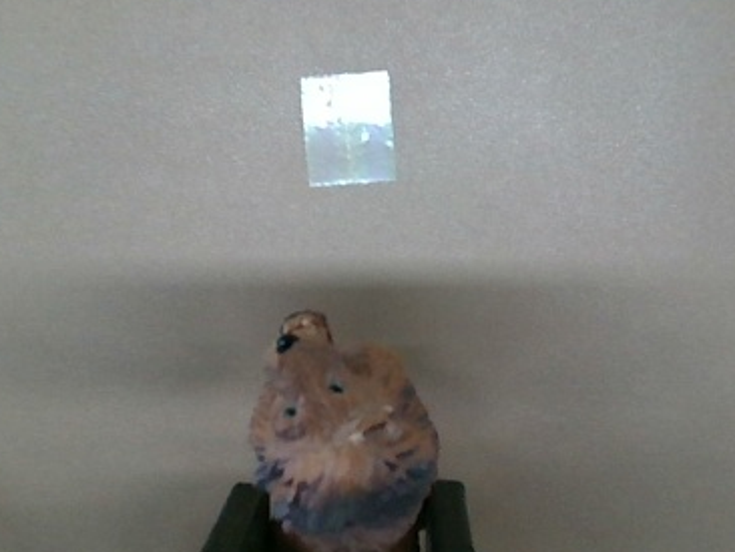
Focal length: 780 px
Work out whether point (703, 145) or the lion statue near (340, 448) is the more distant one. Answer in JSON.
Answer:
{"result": "point (703, 145)"}
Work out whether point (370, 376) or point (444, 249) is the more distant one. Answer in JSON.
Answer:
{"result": "point (444, 249)"}
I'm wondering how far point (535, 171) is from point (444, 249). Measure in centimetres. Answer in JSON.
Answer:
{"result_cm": 3.2}
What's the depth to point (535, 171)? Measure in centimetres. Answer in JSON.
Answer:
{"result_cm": 20.6}
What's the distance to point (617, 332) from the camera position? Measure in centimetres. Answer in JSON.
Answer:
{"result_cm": 20.9}
